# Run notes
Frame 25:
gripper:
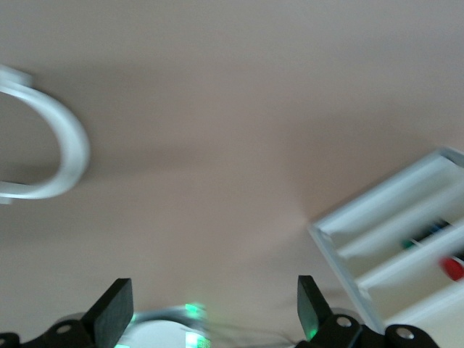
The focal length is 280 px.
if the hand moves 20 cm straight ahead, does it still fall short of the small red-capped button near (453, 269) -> yes
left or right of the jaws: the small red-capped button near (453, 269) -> right
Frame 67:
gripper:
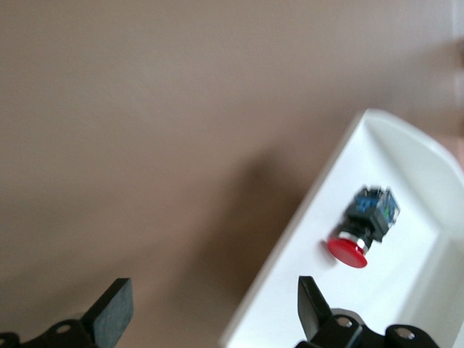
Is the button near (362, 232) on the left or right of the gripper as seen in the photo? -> right
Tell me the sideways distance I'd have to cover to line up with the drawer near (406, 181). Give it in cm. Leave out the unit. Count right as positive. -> 22
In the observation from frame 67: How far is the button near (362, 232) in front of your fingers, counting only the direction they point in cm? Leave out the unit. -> 13
